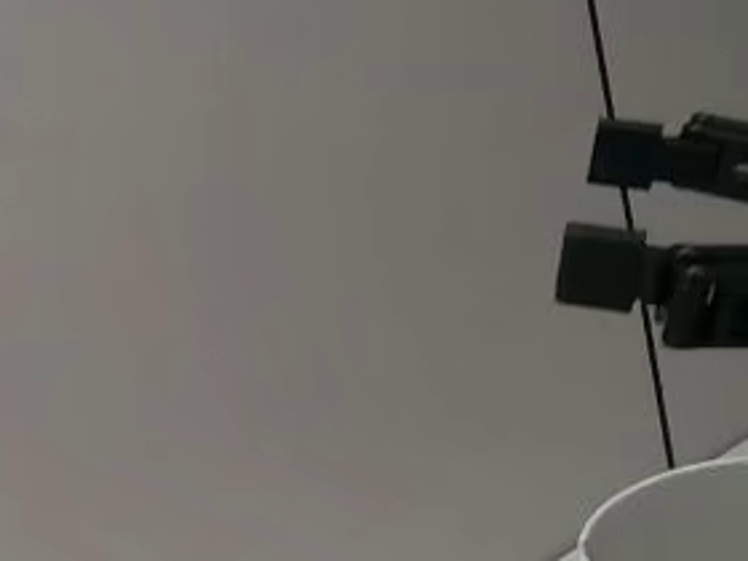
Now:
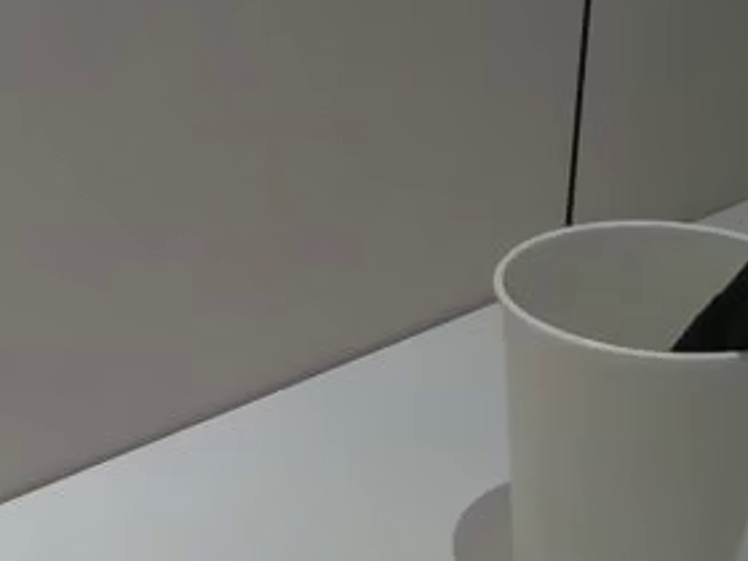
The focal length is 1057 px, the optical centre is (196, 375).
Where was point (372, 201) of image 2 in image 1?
[457, 458]
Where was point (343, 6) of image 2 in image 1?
[388, 285]
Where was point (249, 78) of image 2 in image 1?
[310, 371]
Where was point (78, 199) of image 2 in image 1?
[163, 517]
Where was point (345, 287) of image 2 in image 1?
[448, 547]
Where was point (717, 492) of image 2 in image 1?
out of view
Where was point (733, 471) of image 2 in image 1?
out of view
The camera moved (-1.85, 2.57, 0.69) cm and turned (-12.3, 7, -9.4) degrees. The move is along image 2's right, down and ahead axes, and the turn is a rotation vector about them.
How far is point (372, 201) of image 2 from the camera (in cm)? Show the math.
Match in image 1: (457, 458)
Lens distortion: small
With the camera's turn undone = (457, 458) rotated by (12.3, -7, 9.4) degrees = (326, 262)
Disparity in y = 262 − 201 = 61 px
Pixels from centre = 262 − 375 = -113 px
Depth = (focal length × move down − pixels from centre × move ahead) / disparity = (1057 × 2.57 − (-113) × 0.69) / 61 = (2716.49 − (-77.97)) / 61 = 2794.46 / 61 = 45.8 cm
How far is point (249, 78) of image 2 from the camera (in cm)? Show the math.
Match in image 1: (310, 371)
Lens distortion: small
With the camera's turn undone = (310, 371) rotated by (12.3, -7, 9.4) degrees = (200, 150)
Disparity in y = 150 − 78 = 72 px
Pixels from centre = 150 − 375 = -225 px
Depth = (focal length × move down − pixels from centre × move ahead) / disparity = (1057 × 2.57 − (-225) × 0.69) / 72 = (2716.49 − (-155.25)) / 72 = 2871.74 / 72 = 39.9 cm
